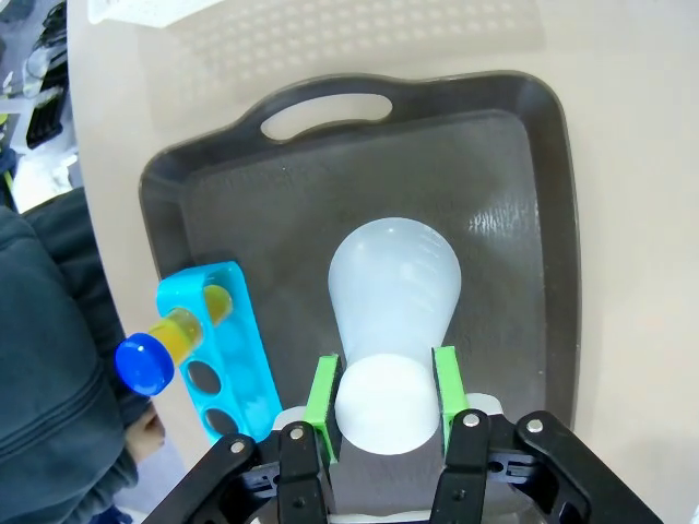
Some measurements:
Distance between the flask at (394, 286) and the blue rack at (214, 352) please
roughly 0.130 m

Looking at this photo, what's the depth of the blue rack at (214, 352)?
That's 0.242 m.

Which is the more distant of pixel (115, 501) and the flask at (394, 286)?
Pixel (115, 501).

